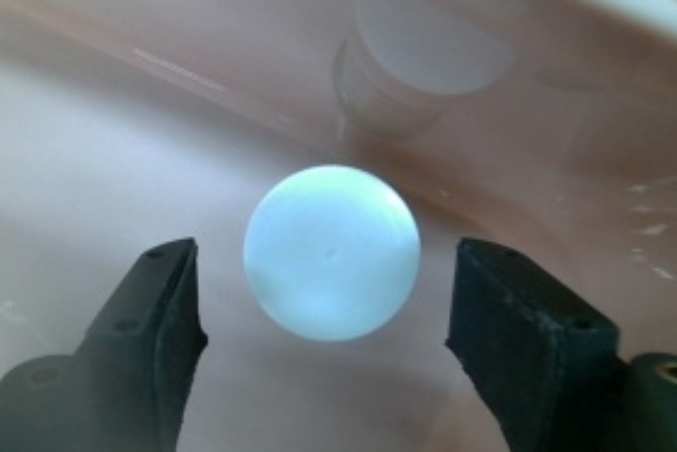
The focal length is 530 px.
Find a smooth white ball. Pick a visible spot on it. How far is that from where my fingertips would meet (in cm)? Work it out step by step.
Where the fingertips would meet: at (320, 286), depth ≈ 11.2 cm
Smooth white ball: at (332, 235), depth ≈ 12.1 cm
Ahead = object depth - fingertip depth = 12.1 - 11.2 = 0.9 cm
Right of the fingertips ≈ 0.3 cm
Down from the fingertips ≈ -1.1 cm
Distance = √(ahead² + right² + down²) = √(0.9² + 0.3² + (-1.1)²) = 1.5 cm
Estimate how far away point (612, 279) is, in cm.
17.1
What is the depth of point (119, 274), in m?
0.18
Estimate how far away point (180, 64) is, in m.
0.17
